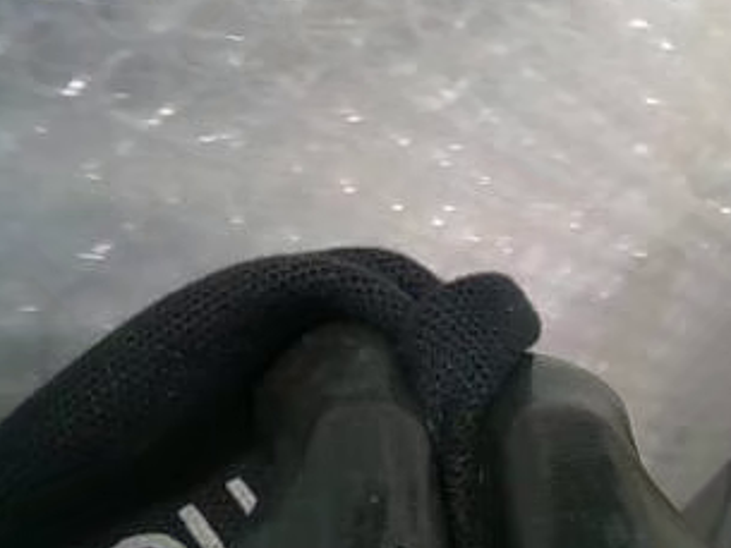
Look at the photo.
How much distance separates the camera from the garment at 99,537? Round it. About 10 centimetres
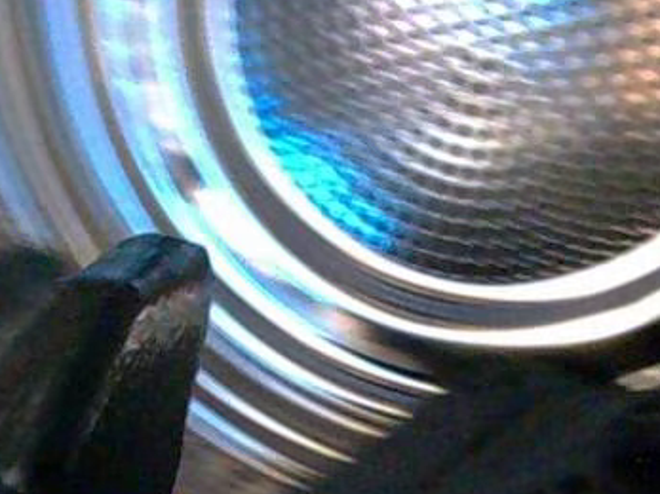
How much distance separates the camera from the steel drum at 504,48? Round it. About 42 centimetres
